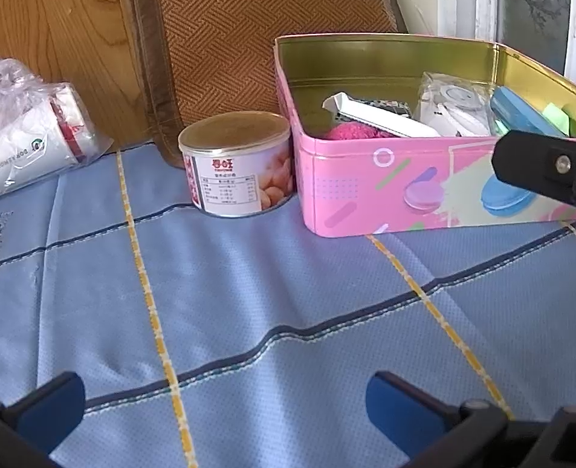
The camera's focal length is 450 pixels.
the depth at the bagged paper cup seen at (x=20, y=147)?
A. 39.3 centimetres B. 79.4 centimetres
A
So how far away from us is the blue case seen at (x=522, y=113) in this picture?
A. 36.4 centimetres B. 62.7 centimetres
A
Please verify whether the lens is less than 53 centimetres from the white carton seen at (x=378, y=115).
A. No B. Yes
B
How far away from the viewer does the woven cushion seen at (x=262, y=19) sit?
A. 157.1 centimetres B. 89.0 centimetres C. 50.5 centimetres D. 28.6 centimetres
C
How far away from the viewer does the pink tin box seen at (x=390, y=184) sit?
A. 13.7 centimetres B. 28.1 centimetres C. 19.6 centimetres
B
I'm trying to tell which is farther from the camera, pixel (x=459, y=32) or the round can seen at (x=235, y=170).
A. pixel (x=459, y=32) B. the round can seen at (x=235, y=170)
A
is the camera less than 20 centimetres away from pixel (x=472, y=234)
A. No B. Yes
A
